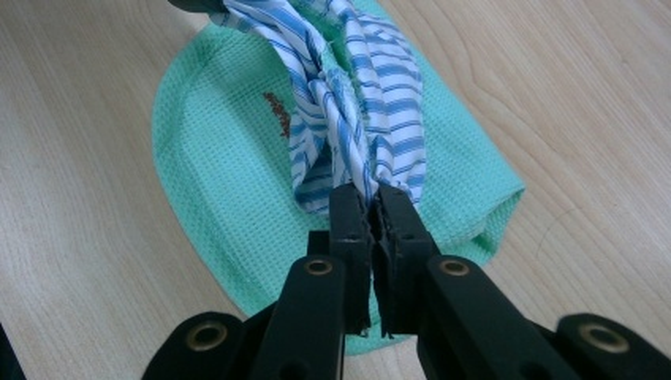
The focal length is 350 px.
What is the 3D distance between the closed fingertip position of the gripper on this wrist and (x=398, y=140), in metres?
0.034

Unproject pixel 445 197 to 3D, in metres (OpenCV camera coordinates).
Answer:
(0.051, 0.003, 0.158)

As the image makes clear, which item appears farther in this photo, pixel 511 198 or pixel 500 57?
pixel 500 57

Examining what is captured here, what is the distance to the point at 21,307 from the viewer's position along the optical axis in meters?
0.141

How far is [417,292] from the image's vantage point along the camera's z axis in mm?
75

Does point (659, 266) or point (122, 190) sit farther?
point (659, 266)

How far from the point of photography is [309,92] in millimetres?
111

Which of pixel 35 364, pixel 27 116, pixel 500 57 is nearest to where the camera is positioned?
pixel 35 364

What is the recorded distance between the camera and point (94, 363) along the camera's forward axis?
13.9 centimetres

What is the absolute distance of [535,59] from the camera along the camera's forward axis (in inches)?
8.01

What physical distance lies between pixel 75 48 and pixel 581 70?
0.282 meters

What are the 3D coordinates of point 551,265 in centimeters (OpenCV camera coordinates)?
(10.9, 3.8, 17.2)

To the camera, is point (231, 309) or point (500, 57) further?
point (500, 57)

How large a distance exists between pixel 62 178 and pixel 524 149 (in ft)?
0.758

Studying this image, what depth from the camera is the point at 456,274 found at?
0.225ft

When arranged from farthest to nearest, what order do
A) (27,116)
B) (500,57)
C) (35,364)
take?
(500,57)
(27,116)
(35,364)

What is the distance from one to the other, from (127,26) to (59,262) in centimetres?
12.2

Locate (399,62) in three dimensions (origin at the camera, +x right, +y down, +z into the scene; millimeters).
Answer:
(28, -56, 151)

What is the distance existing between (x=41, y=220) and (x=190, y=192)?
0.064 metres

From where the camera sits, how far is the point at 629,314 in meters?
0.170

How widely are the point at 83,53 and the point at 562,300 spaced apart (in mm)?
269

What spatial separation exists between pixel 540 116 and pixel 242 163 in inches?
6.54

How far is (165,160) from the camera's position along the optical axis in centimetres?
16.1

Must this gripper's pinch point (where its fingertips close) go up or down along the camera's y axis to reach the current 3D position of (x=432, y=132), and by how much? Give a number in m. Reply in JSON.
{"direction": "up", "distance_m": 0.034}

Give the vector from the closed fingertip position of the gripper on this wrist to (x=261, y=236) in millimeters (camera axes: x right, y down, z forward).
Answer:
(-42, 15, 46)

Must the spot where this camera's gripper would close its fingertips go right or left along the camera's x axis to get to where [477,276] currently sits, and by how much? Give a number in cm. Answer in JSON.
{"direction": "right", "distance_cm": 1.9}

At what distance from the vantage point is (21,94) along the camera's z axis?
6.44 inches
